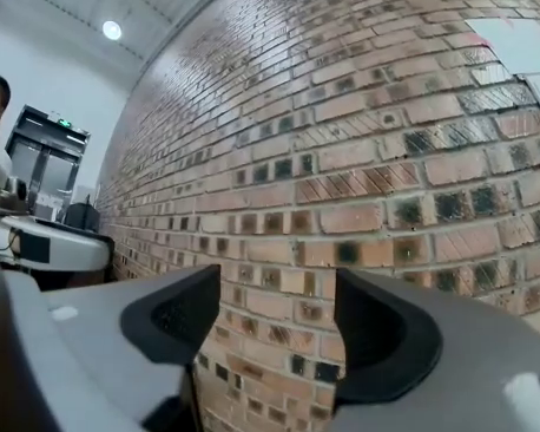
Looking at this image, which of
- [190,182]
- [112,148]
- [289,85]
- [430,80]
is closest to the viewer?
[430,80]

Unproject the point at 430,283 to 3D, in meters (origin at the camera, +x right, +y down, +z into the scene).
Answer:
(0.249, 0.119, 0.220)

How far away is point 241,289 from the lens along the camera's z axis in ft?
1.38

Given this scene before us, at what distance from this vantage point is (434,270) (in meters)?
0.22

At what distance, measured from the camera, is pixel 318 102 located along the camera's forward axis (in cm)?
36.0

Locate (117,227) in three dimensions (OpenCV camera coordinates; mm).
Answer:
(-1184, 134, 1170)

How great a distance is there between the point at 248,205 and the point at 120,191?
4.921ft

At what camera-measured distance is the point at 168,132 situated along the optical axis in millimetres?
849

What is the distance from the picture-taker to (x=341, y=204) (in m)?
0.32

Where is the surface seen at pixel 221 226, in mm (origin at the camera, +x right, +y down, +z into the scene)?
(-134, 29, 487)

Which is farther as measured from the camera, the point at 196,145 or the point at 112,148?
the point at 112,148

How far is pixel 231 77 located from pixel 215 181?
0.46 m

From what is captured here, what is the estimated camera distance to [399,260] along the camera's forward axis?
0.25 m

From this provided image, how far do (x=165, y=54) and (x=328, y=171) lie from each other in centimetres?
334.9

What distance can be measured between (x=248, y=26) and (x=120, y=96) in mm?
4533

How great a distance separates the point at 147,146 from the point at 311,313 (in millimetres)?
1317

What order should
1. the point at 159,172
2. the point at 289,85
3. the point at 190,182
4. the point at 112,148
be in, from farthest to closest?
the point at 112,148
the point at 159,172
the point at 190,182
the point at 289,85

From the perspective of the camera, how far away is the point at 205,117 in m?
0.64

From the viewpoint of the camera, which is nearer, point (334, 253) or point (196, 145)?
point (334, 253)

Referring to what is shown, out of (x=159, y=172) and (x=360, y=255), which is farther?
(x=159, y=172)

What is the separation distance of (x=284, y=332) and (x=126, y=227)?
1.18 m

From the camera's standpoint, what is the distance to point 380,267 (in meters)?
0.27

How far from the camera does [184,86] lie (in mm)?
877
